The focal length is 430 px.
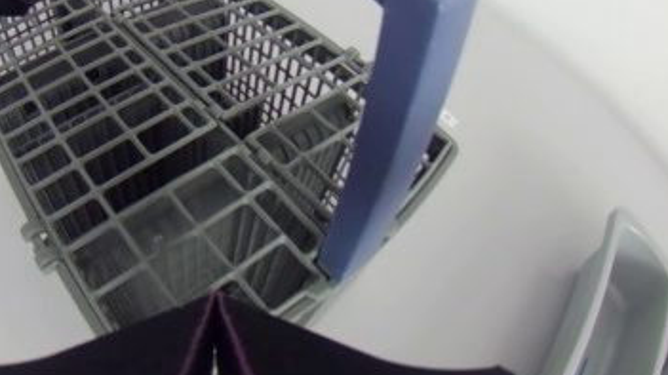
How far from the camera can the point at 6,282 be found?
19.7 centimetres

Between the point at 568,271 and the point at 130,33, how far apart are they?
0.347 metres

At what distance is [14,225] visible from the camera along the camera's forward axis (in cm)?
21.7

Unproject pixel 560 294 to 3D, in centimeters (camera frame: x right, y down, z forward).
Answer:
(18.2, 7.9, 30.0)

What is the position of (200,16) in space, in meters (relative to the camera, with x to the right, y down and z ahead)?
(-0.059, -0.081, 0.185)

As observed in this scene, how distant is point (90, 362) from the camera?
0.164 ft

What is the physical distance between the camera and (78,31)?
0.161 m

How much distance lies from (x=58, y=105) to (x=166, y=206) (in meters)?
0.059

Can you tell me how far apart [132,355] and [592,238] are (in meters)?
0.395

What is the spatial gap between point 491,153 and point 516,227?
7.2 centimetres

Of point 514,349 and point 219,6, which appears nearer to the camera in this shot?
point 219,6

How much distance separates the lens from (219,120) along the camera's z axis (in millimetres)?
157

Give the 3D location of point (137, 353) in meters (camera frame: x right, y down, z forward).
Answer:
(-0.029, 0.026, 0.058)

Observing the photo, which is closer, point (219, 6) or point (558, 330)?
point (219, 6)

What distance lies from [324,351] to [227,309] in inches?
1.16

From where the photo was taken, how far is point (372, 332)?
0.810 ft

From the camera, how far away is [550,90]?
0.460 metres

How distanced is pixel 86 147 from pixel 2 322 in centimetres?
14.2

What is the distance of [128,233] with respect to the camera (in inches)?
4.78

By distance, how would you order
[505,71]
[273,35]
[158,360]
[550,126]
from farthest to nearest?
[505,71] → [550,126] → [273,35] → [158,360]

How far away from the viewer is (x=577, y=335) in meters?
0.221

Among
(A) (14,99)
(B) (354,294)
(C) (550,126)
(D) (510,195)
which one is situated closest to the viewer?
(A) (14,99)

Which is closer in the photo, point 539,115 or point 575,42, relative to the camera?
point 539,115
